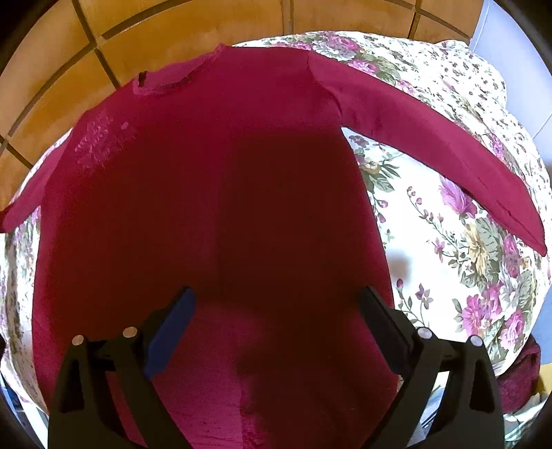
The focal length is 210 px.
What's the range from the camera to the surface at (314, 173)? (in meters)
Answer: Depth: 0.168 m.
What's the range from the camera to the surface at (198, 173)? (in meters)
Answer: Depth: 0.173 m.
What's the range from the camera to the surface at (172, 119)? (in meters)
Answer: Depth: 0.202 m.
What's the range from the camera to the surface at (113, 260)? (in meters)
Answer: Depth: 0.149 m.
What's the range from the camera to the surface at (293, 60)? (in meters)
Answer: Depth: 0.226 m.
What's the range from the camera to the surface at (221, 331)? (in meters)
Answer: Depth: 0.132 m.
